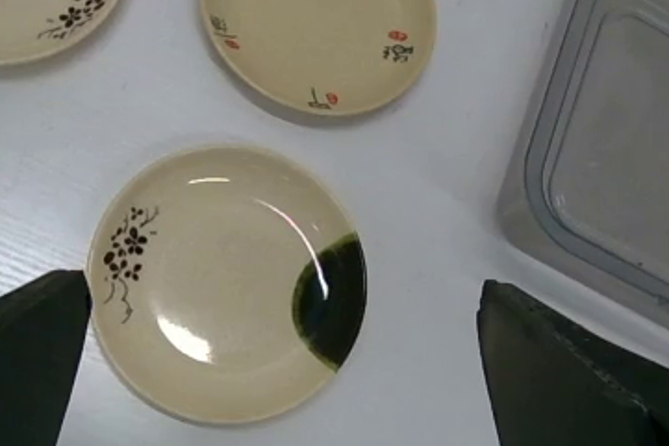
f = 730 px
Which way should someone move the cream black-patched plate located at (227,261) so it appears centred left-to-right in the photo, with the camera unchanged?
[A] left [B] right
B
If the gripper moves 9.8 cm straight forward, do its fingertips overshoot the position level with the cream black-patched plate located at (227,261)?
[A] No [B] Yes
A
